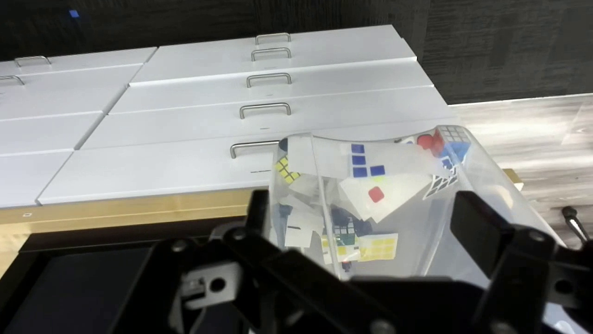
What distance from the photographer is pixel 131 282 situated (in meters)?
0.498

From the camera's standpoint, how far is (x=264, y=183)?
1.883 feet

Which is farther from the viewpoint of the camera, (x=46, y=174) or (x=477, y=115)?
(x=477, y=115)

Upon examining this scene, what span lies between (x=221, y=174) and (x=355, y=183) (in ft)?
0.991

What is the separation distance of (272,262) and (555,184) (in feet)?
7.150

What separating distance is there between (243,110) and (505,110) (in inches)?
49.70

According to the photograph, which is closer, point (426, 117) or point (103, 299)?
point (103, 299)

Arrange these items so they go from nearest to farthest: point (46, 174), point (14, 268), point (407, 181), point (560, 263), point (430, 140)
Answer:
point (560, 263) → point (407, 181) → point (430, 140) → point (14, 268) → point (46, 174)

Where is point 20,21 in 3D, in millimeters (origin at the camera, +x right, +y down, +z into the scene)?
(-979, -517, 1199)

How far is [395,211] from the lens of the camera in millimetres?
385

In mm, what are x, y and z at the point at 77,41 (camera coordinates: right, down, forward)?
(-809, -466, 1248)

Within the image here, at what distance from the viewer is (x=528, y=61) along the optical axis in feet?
4.364

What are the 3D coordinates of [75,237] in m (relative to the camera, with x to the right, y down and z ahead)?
(-0.367, 0.114, 0.560)

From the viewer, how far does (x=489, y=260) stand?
0.131 m

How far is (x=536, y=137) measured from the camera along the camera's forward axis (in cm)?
158.6

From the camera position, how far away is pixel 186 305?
99 millimetres

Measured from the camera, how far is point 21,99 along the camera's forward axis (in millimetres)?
915

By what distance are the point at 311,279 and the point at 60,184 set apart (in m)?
0.686

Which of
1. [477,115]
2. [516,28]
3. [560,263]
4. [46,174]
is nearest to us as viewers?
[560,263]

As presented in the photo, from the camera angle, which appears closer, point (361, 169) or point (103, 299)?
point (361, 169)

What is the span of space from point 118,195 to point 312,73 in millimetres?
550

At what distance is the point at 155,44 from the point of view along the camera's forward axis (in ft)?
4.134

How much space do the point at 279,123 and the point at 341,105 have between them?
0.147m
